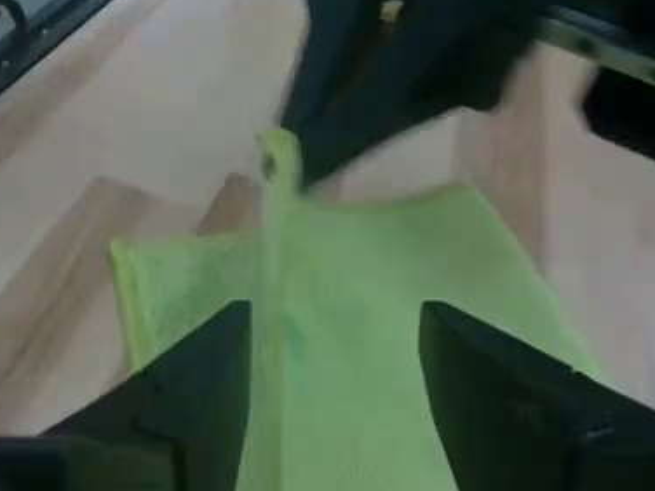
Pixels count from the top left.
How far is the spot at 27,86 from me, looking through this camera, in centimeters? It's about 22.3 cm away.
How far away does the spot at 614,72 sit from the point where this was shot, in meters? It's 0.181 m away.
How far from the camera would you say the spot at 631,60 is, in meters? Roughly 0.156 m from the viewpoint.
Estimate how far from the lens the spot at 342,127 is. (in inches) 5.9 in from the camera.
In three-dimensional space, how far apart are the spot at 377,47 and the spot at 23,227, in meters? Approximately 0.129 m.
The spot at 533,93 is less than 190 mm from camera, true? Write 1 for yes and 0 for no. 0
